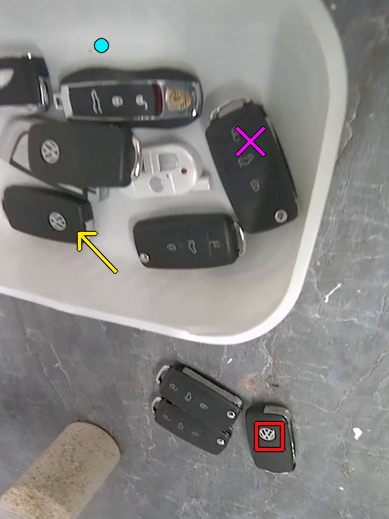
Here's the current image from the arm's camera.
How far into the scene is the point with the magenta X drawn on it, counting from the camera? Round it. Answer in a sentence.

From the viewpoint of this photo, the point with the magenta X drawn on it is 22 centimetres away.

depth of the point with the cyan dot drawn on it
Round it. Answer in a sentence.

From the viewpoint of this photo, the point with the cyan dot drawn on it is 25 centimetres away.

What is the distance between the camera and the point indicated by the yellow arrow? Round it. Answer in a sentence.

The point indicated by the yellow arrow is at a depth of 28 centimetres.

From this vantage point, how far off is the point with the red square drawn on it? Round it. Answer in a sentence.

Along the camera's viewing axis, the point with the red square drawn on it is 28 centimetres out.

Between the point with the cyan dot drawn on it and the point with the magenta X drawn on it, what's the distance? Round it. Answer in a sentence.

A string stretched from the point with the cyan dot drawn on it to the point with the magenta X drawn on it would measure 10 centimetres.

